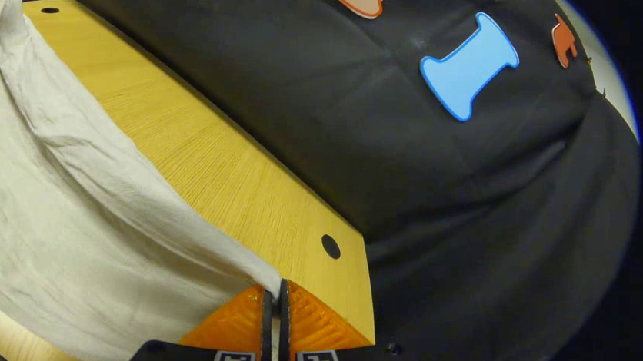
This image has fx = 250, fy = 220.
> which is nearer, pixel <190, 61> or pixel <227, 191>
The closer one is pixel <227, 191>.
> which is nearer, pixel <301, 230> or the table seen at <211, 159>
The closer one is the table seen at <211, 159>.
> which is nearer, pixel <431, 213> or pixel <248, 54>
The closer one is pixel <248, 54>.
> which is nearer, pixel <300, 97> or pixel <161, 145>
The closer one is pixel <161, 145>.
